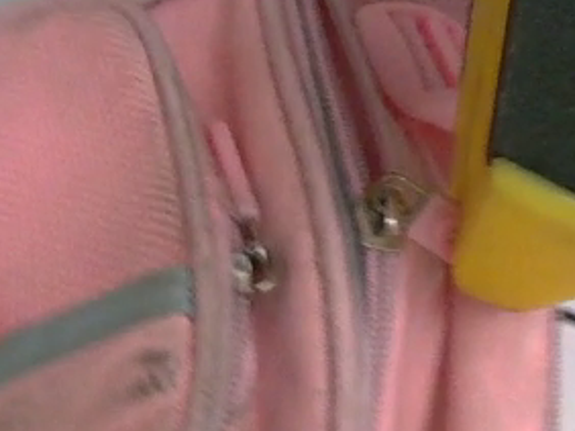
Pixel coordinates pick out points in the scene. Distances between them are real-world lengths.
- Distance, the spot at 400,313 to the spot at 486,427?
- It comes to 2.7 centimetres.
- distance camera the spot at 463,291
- Depth: 15.3 centimetres.
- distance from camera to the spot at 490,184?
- 11.5 centimetres.
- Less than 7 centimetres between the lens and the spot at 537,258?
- No.
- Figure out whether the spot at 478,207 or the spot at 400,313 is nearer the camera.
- Going with the spot at 478,207.
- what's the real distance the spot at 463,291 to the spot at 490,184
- Roughly 4.3 centimetres.
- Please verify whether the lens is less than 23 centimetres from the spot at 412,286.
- Yes.
